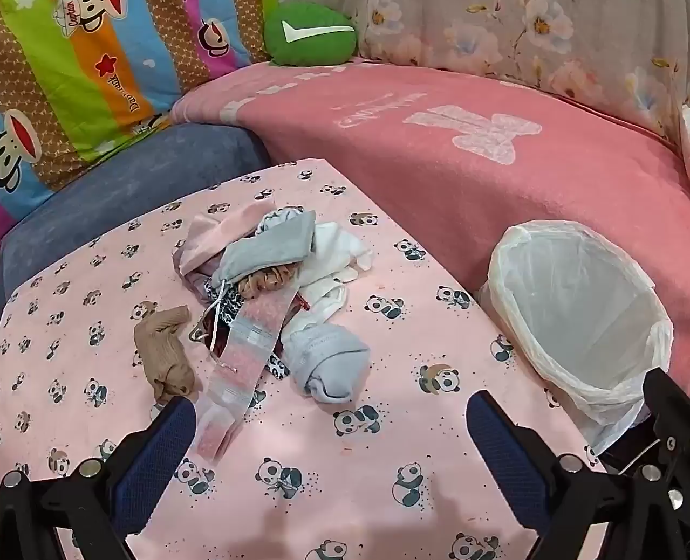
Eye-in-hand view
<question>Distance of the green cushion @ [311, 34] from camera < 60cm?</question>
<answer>no</answer>
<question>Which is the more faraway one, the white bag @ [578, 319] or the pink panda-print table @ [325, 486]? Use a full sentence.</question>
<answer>In terms of distance to the camera, between the white bag @ [578, 319] and the pink panda-print table @ [325, 486] the larger belongs to the white bag.</answer>
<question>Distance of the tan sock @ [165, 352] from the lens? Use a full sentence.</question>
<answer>The tan sock @ [165, 352] has a depth from the camera of 10.1in.</answer>
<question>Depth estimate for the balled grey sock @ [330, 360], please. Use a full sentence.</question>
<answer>The estimated depth of the balled grey sock @ [330, 360] from the camera is 9.3in.</answer>
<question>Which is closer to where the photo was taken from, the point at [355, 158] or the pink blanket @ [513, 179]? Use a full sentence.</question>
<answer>Weighing the point at [355, 158] against the pink blanket @ [513, 179] for camera distance, the nearer is the pink blanket @ [513, 179].</answer>
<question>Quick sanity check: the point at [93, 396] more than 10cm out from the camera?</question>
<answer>yes</answer>
